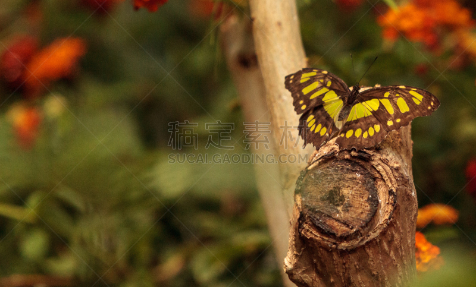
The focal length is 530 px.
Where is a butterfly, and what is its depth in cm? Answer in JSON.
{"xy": [352, 109], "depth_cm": 30.2}
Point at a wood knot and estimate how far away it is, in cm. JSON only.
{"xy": [338, 198], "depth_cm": 25.6}
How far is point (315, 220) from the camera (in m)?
0.248
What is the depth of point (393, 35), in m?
0.446
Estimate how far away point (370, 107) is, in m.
0.300
